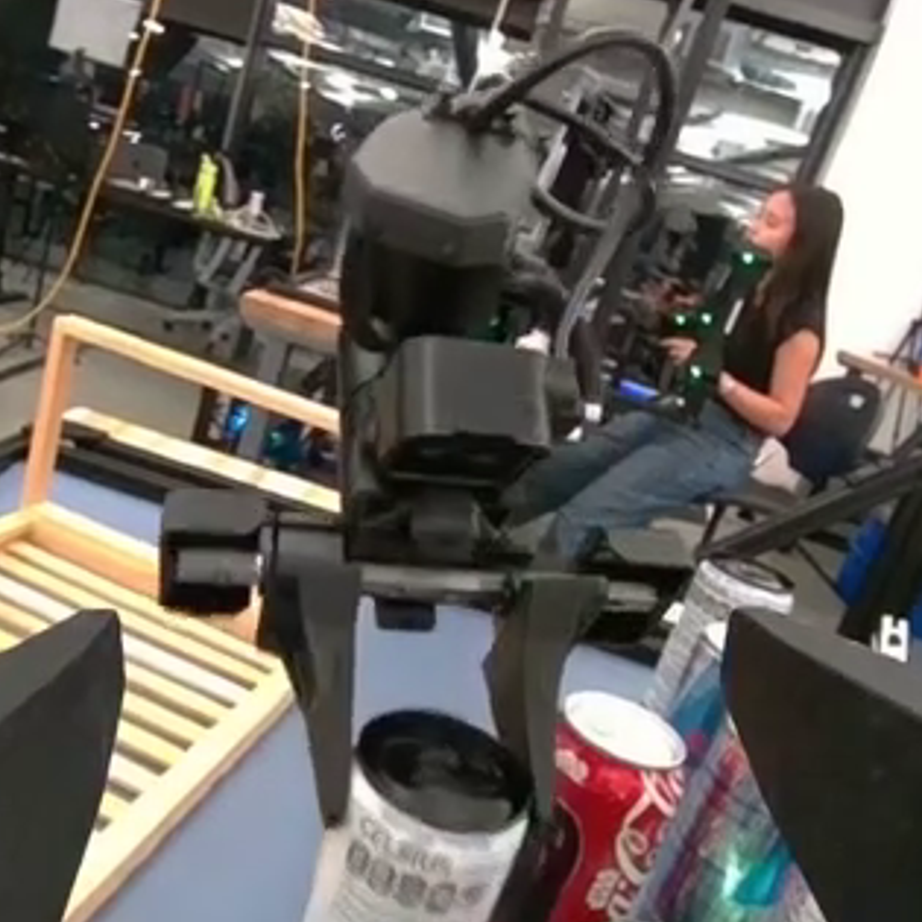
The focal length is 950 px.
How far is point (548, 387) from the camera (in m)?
0.304
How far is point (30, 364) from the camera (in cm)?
343.5
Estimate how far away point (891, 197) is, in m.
3.398
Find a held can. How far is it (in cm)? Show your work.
Location: (402, 844)
Opposite edges: (323, 845), (497, 905)
Size in pixels = sqrt((497 - 323)**2 + (905 - 845)**2) = 184 px
True size ~ 5.3 cm
Distance from the camera = focal length * true size / size in pixels = 950 * 5.3 / 184 = 27.4 cm
